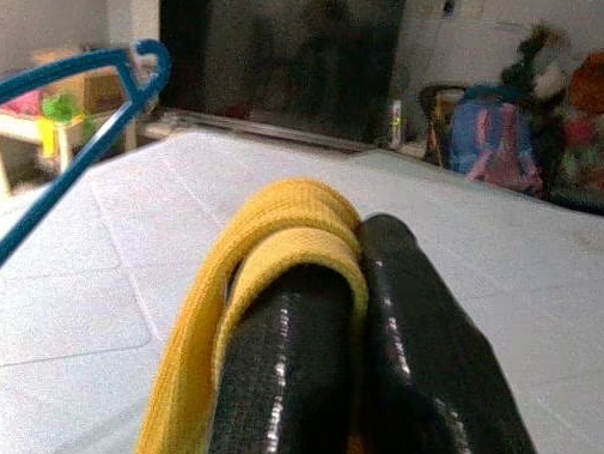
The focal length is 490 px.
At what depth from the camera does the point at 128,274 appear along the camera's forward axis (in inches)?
16.59

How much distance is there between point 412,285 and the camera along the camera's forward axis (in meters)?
0.068

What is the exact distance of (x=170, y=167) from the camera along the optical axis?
26.78 inches

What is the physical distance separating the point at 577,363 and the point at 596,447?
0.288ft

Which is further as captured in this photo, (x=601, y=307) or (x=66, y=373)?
(x=601, y=307)

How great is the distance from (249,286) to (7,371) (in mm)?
311

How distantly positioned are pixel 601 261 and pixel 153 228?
1.676 ft

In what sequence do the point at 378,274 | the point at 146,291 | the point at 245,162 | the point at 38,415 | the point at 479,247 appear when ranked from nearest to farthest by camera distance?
1. the point at 378,274
2. the point at 38,415
3. the point at 146,291
4. the point at 479,247
5. the point at 245,162

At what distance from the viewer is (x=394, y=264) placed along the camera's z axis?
0.072 m

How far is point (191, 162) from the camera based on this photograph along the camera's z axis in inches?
28.20

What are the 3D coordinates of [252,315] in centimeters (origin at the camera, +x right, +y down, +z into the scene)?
(-0.6, 1.1, 6.3)

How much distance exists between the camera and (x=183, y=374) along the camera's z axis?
0.075 meters

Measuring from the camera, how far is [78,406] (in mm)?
290

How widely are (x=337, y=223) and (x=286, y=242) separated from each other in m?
0.012

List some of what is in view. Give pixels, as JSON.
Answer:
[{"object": "hanger", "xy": [81, 165]}]

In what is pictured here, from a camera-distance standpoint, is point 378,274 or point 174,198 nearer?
point 378,274

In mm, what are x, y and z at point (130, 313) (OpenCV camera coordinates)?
(-131, 66, 375)

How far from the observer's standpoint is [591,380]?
370mm
